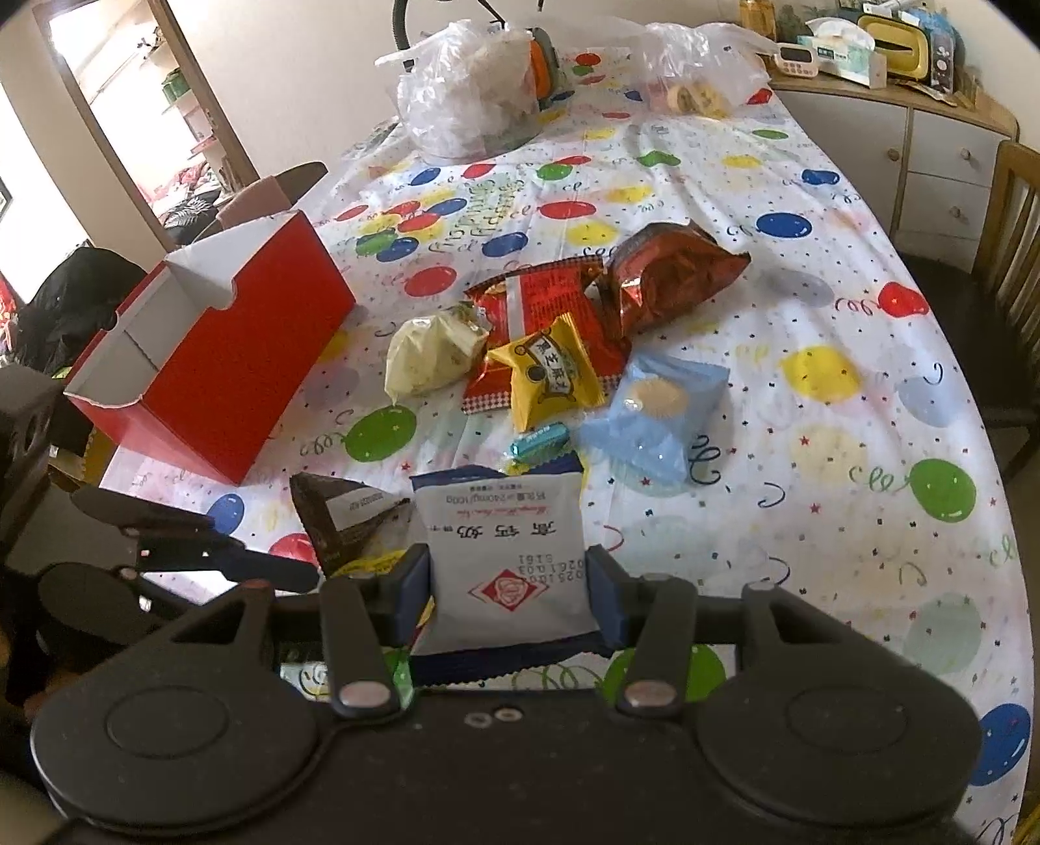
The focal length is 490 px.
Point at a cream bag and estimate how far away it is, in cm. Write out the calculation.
Location: (431, 351)
Opposite edges: (384, 370), (488, 330)
Apparent size = sqrt((488 - 384)^2 + (370 - 330)^2) = 111 px
Actual size: about 6.8 cm
Depth = focal length * actual size / apparent size = 490 * 6.8 / 111 = 30.0 cm
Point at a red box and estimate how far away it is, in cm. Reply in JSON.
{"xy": [214, 364], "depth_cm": 29.6}
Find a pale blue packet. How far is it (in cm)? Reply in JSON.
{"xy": [656, 403], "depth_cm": 24.6}
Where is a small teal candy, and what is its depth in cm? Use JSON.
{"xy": [535, 439], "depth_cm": 26.3}
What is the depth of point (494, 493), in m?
0.155
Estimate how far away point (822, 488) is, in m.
0.210
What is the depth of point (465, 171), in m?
0.554
